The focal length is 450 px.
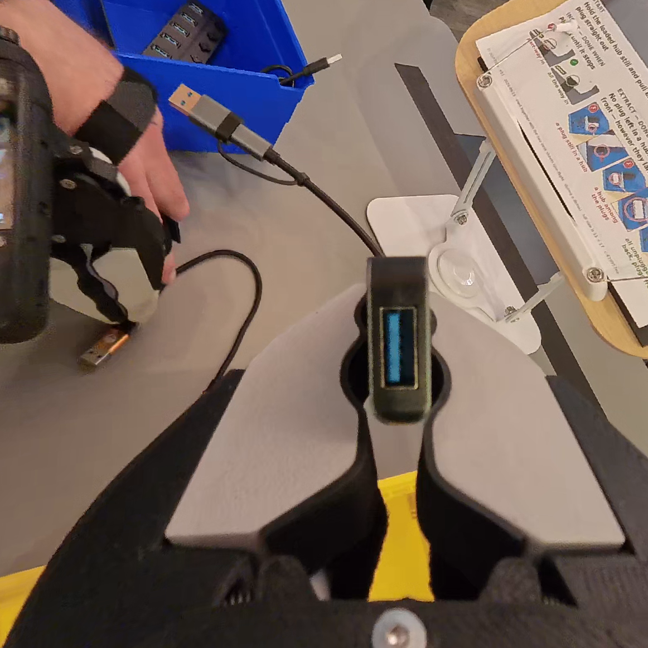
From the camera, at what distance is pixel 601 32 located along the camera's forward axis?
34.7cm

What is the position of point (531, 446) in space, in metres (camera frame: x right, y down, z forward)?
(0.036, 0.021, 0.072)

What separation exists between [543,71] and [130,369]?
15.98 inches

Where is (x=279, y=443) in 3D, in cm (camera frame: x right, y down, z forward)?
(-0.7, 2.1, 7.9)

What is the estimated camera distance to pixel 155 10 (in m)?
0.511

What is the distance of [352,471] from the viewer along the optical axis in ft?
0.236

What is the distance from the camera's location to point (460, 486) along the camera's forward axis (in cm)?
6.7

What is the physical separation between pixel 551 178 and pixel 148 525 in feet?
1.205

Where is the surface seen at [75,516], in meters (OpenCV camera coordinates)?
(-0.145, 0.117, 0.298)

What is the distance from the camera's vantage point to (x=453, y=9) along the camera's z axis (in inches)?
93.97

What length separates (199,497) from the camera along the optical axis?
72mm

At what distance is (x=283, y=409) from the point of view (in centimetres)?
8.6

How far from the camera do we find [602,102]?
337 millimetres

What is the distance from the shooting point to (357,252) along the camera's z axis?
0.470 m

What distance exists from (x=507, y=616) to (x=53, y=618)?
0.054 meters
